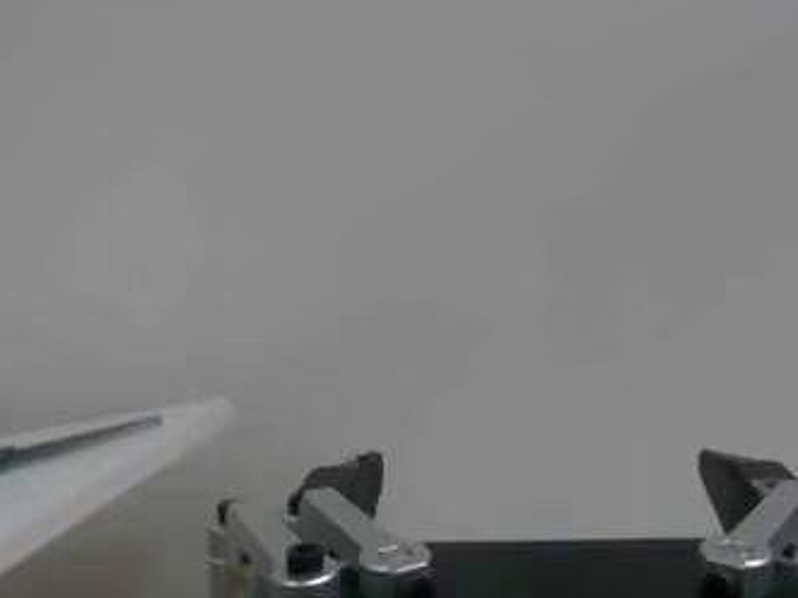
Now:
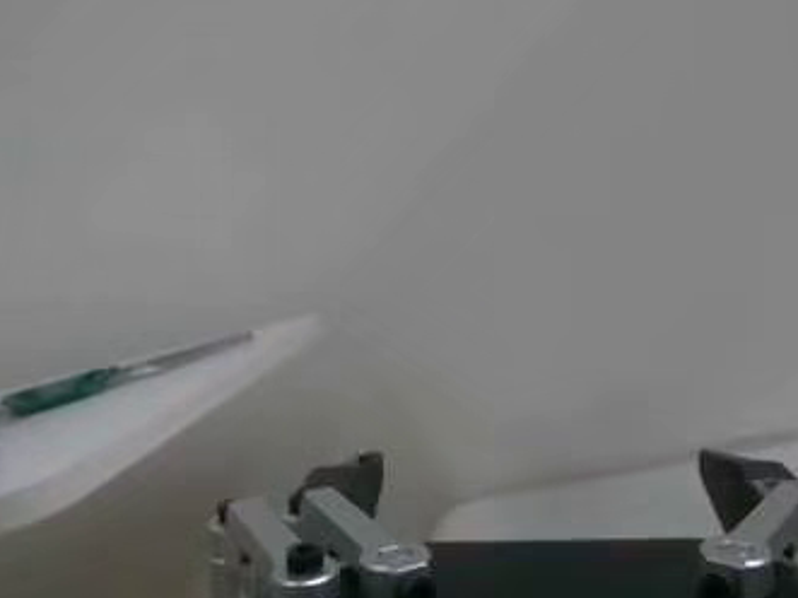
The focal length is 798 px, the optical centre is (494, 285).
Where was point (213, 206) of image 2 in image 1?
[134, 280]
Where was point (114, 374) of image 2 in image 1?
[9, 457]
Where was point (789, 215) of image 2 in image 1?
[700, 327]
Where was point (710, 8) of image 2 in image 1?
[632, 125]
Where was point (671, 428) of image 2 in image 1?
[579, 527]
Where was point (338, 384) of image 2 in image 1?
[250, 466]
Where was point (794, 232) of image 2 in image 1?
[704, 343]
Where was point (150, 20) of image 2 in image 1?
[85, 93]
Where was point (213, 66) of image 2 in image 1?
[145, 143]
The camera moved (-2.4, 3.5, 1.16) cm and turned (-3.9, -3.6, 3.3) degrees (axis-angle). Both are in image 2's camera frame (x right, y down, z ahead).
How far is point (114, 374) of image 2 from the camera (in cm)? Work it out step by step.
Same point in image 1: (9, 457)
Lens distortion: small
With the camera's turn undone = (9, 457) rotated by (3.9, 3.6, -3.3) degrees = (89, 421)
Shift in y = 421 - 374 = 47 px
Pixels from centre = 421 - 285 = 136 px
Depth = (focal length * move down - pixels from centre * move ahead) / shift = (798 * 3.5 - 136 * 1.16) / 47 = (2793 - 157.76) / 47 = 2635.24 / 47 = 56.1 cm
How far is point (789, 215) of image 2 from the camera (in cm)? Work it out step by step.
Same point in image 1: (700, 327)
Lens distortion: small
With the camera's turn undone = (700, 327) rotated by (3.9, 3.6, -3.3) degrees = (755, 259)
Shift in y = 259 - 215 = 44 px
Pixels from centre = 259 - 285 = -26 px
Depth = (focal length * move down - pixels from centre * move ahead) / shift = (798 * 3.5 - (-26) * 1.16) / 44 = (2793 - (-30.16)) / 44 = 2823.16 / 44 = 64.2 cm
